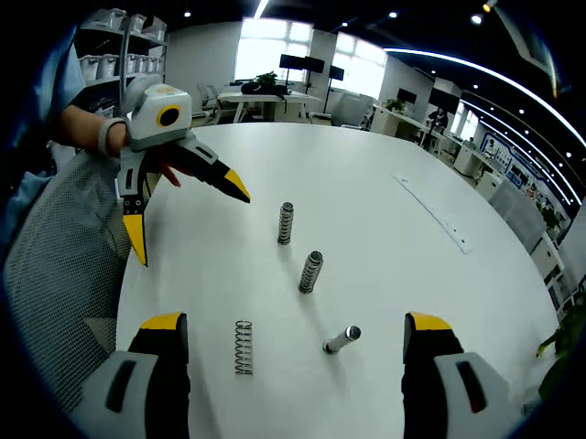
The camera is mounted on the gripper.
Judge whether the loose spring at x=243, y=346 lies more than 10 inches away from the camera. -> no
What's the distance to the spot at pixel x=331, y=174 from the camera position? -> ~16.5 inches
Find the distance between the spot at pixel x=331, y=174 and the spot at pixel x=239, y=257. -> ~11.4 inches
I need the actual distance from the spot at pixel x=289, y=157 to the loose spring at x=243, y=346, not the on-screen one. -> ~16.3 inches
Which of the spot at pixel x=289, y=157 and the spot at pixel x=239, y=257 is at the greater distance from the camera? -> the spot at pixel x=289, y=157
